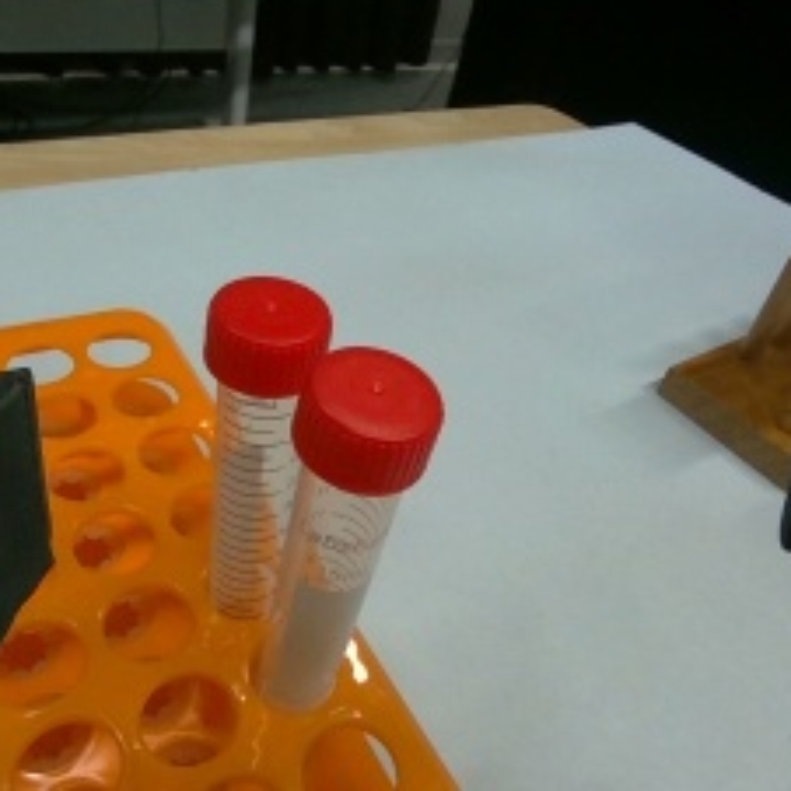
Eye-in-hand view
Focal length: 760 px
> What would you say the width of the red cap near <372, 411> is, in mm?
20 mm.
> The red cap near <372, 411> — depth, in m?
0.106 m.
